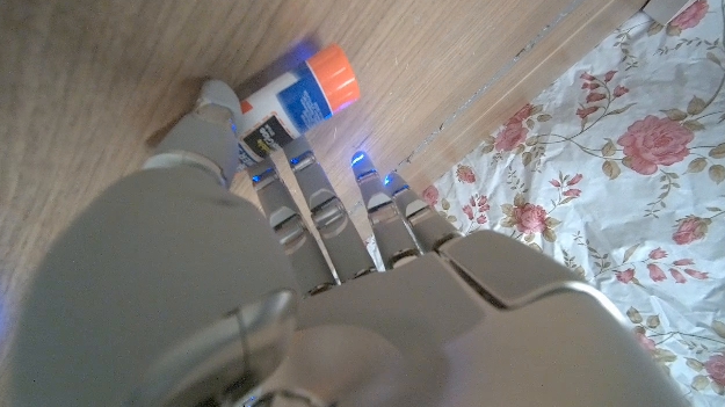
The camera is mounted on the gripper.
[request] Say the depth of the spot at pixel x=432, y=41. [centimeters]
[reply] 19.5 cm
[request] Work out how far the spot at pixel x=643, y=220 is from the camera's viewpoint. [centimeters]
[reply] 42.6 cm
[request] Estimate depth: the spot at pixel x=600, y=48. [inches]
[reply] 19.0 in
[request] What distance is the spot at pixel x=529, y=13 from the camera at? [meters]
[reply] 0.246 m
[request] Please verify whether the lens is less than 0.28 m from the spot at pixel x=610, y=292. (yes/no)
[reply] no
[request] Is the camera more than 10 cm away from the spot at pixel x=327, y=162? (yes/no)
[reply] yes
